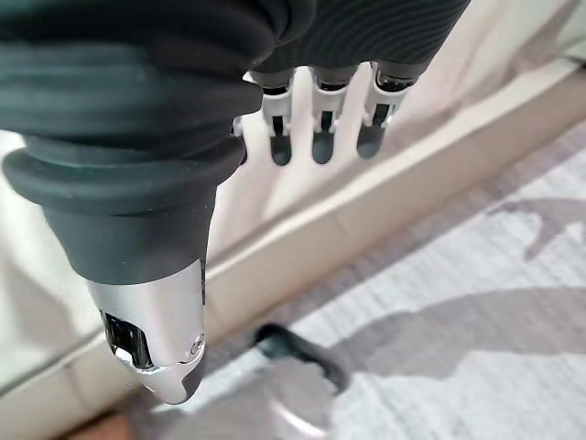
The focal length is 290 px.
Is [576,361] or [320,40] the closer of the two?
[320,40]

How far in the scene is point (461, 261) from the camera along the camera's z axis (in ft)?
1.960

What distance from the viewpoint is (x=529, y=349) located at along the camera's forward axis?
538 mm

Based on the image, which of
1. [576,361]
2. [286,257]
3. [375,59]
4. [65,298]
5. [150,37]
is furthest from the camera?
[576,361]

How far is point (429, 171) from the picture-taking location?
0.408 meters

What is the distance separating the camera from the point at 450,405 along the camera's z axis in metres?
0.529

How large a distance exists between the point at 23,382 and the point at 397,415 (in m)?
0.586

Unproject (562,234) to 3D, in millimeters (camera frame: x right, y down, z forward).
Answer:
(577, 1, 588)

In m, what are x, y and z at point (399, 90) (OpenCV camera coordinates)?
(0.052, -0.063, 0.127)

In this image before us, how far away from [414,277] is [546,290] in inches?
9.75

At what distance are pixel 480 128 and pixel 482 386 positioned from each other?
0.455 metres

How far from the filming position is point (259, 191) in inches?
12.37

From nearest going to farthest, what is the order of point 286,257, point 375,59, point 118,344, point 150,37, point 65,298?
point 150,37 < point 118,344 < point 375,59 < point 65,298 < point 286,257

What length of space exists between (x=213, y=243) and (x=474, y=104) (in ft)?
1.299

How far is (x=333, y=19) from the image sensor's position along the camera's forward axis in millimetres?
69

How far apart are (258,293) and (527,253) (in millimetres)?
566

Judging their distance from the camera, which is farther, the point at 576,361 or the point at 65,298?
the point at 576,361

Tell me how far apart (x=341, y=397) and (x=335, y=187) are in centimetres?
41.2

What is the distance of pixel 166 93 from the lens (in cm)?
4.3

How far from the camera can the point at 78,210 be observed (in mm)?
48

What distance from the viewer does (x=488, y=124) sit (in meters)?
0.410

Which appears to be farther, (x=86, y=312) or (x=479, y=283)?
(x=479, y=283)

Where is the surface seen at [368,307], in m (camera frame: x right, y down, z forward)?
(0.181, 0.151, 0.591)
